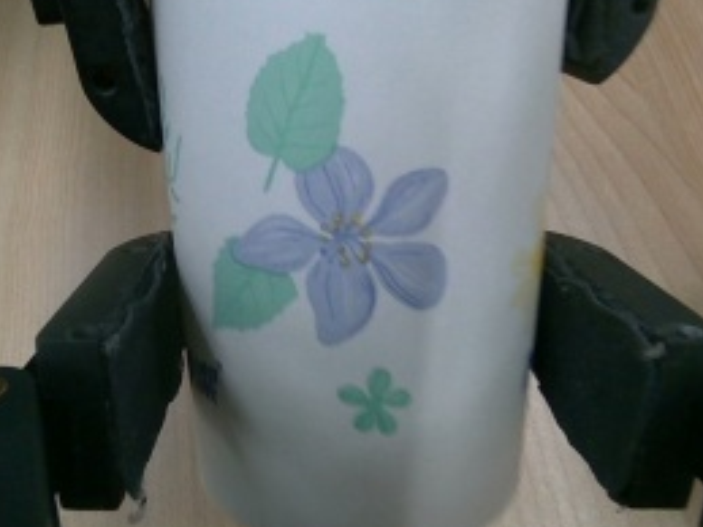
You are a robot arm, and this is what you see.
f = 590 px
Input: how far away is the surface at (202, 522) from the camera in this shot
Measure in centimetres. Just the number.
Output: 15.9
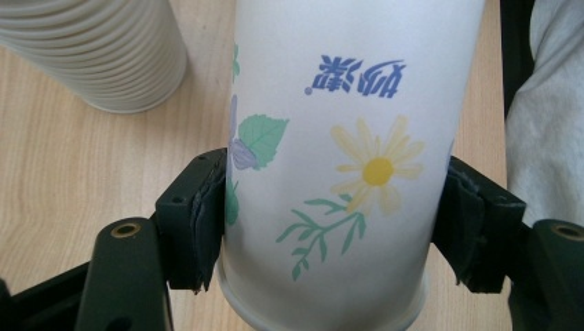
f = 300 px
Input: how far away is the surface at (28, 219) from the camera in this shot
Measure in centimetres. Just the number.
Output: 16.5
